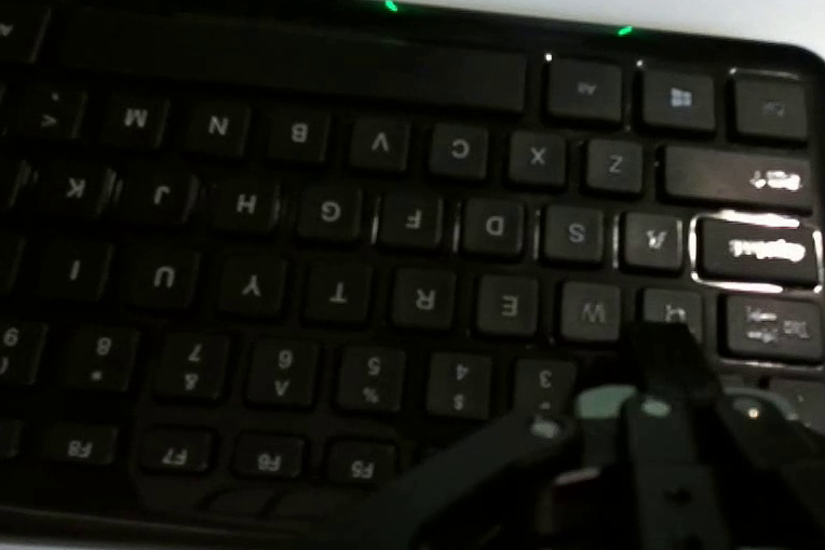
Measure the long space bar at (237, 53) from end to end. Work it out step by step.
Physical size ~ 11.2 cm
Opposite edges: (66, 37), (525, 82)
Size in the image = sqrt((525 - 66)**2 + (82 - 37)**2) = 461 px
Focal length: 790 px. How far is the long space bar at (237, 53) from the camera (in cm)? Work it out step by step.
Depth = focal length * physical size / size in the image = 790 * 11.2 / 461 = 19.2 cm
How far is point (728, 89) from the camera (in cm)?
20.4
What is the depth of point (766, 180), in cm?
19.4
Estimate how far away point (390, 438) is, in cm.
17.0
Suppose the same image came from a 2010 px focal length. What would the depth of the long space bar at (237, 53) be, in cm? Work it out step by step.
Depth = focal length * physical size / size in the image = 2010 * 11.2 / 461 = 48.8 cm
